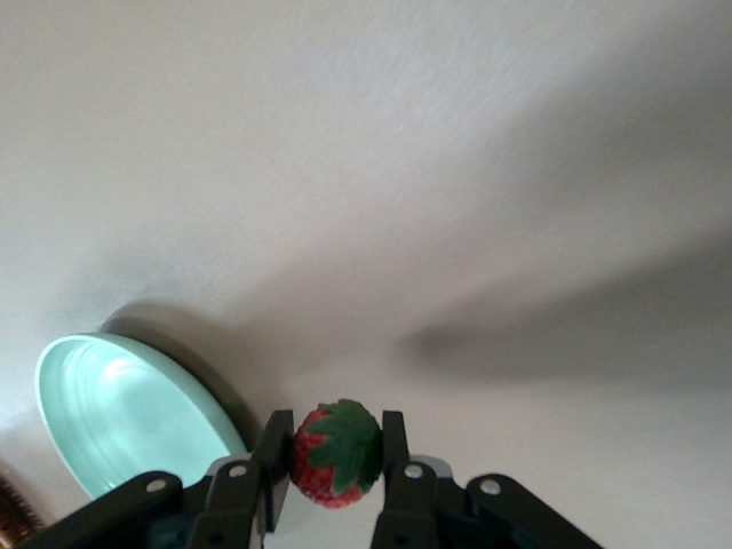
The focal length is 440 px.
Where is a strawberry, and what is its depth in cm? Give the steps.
Pixel: (336, 445)
Endpoints: (309, 496), (366, 410)
Size in pixels = sqrt((366 - 309)**2 + (496 - 410)**2) = 103 px
Actual size ~ 3.2 cm
Depth = focal length * actual size / size in pixels = 440 * 3.2 / 103 = 13.7 cm
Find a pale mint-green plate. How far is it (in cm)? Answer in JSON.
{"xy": [126, 414], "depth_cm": 35.3}
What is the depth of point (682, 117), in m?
0.140
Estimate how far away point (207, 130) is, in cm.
22.3
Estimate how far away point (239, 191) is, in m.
0.228
